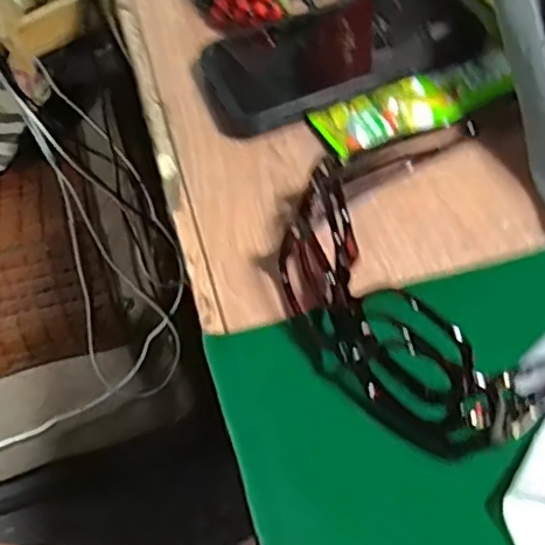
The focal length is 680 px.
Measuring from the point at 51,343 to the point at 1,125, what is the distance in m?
0.30

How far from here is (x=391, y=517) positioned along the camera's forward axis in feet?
0.98

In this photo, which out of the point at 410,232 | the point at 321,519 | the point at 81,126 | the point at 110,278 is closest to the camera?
the point at 321,519

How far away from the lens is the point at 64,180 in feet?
2.73

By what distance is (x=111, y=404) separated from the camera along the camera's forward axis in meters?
0.91

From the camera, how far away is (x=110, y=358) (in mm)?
857

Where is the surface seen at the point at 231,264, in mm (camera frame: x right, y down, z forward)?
(-22, -4, 366)

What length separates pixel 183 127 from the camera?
40.9 centimetres

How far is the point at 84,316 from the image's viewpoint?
2.718 ft

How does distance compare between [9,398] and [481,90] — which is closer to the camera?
[481,90]

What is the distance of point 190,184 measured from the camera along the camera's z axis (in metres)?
0.39

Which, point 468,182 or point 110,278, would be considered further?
point 110,278

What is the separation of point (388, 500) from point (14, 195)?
0.72m

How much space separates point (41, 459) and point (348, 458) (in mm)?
727

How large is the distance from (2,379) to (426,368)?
686 millimetres

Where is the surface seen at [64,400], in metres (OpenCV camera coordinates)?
(-0.270, 0.167, 0.882)

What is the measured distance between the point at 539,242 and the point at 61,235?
2.001 ft

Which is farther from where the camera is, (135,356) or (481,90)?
(135,356)

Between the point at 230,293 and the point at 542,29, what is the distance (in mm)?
208

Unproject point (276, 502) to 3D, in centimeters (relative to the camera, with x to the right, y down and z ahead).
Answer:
(0.1, 10.0, 29.9)

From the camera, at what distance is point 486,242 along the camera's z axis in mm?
367

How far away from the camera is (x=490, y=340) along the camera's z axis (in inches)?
13.20

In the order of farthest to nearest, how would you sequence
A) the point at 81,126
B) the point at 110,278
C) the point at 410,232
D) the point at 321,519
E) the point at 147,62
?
the point at 81,126
the point at 110,278
the point at 147,62
the point at 410,232
the point at 321,519
